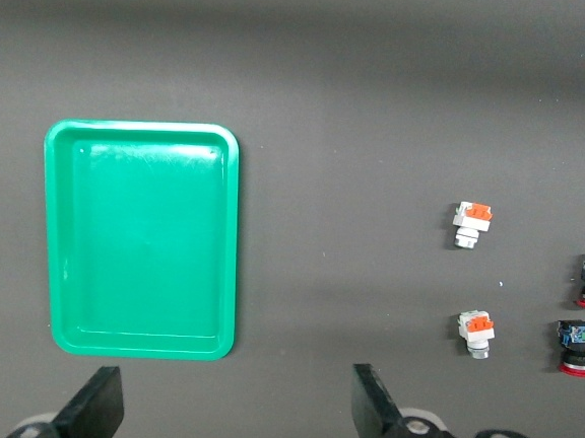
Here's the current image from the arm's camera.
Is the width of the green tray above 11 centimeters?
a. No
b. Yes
b
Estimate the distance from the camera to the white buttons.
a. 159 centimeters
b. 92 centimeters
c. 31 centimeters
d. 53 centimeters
d
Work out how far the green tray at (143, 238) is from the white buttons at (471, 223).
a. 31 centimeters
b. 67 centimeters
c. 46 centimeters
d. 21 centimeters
c
